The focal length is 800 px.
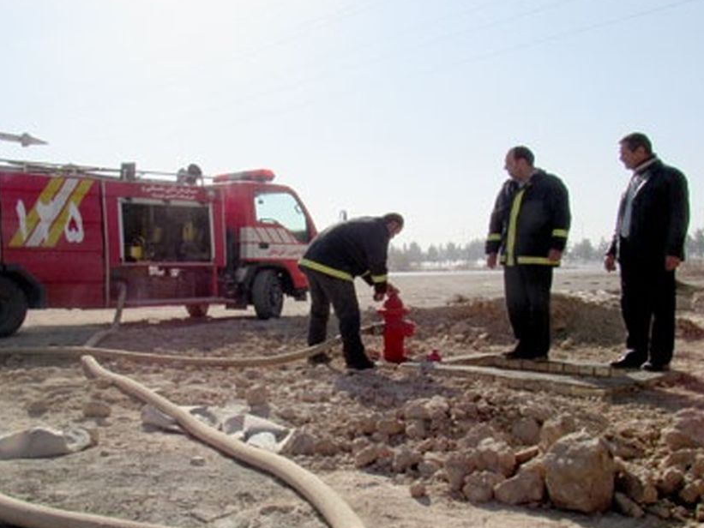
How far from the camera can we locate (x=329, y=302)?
7310 millimetres

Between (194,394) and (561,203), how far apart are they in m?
3.27

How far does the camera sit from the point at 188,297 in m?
12.3

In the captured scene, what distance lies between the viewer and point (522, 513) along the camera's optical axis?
3.35m

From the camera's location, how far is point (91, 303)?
35.3 ft

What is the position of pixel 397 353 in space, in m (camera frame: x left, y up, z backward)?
(-0.40, -0.79, -7.09)

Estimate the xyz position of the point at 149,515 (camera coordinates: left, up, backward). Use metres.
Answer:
(0.80, -0.99, -3.08)

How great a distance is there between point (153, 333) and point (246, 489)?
22.5ft

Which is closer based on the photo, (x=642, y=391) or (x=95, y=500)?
(x=95, y=500)

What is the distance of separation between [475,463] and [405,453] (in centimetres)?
39

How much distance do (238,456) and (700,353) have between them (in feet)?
18.2

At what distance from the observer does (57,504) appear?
10.4 feet

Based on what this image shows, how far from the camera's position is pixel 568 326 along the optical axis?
10034mm

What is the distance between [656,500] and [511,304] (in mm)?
3515

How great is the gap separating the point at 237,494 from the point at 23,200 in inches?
309

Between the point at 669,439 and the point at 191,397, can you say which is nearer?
the point at 669,439

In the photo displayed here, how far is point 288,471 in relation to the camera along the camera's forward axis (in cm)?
345

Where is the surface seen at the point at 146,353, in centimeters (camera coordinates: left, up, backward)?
(201, -88, -767)

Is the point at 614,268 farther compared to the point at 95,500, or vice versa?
the point at 614,268

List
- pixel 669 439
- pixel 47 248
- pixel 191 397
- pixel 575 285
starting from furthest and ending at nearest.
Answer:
pixel 575 285 → pixel 47 248 → pixel 191 397 → pixel 669 439

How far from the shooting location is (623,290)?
21.4ft

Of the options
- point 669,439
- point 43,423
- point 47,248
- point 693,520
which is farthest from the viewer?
point 47,248

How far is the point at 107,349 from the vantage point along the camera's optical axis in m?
7.95
